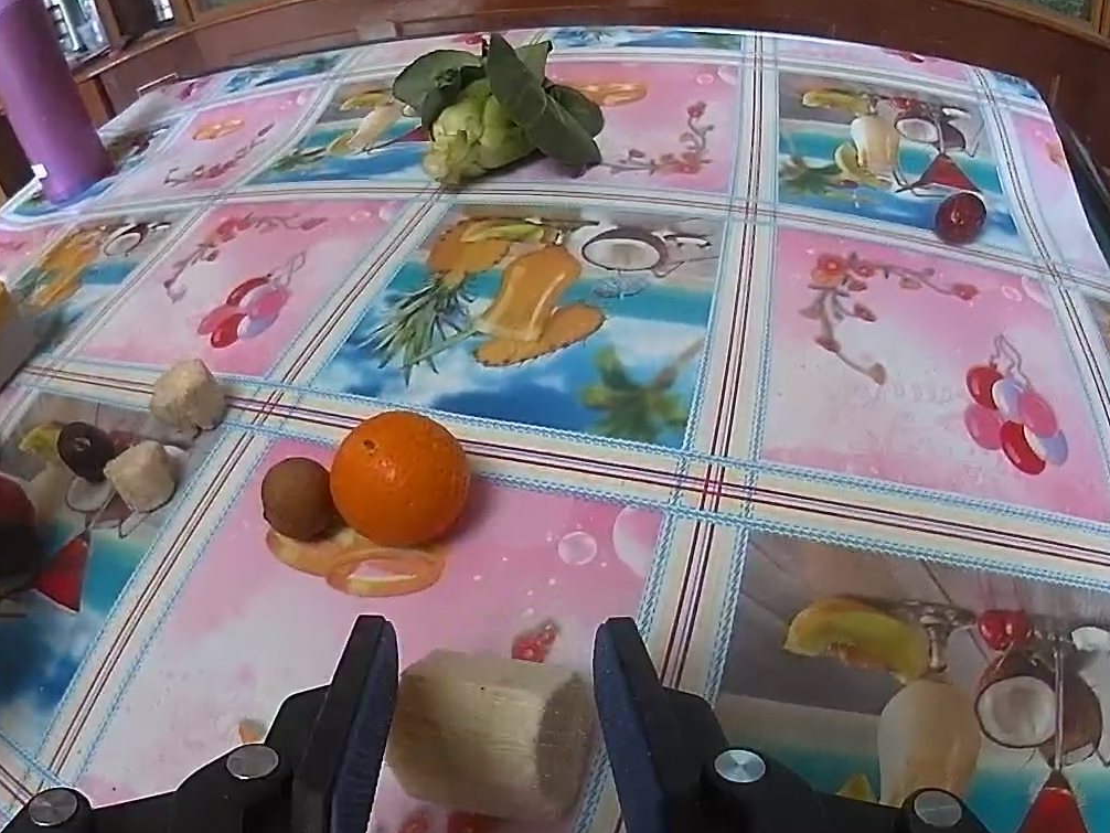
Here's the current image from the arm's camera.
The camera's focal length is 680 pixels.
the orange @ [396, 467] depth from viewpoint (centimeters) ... 16
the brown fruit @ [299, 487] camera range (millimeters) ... 172
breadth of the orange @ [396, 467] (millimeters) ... 35
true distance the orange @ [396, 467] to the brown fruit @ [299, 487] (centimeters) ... 3
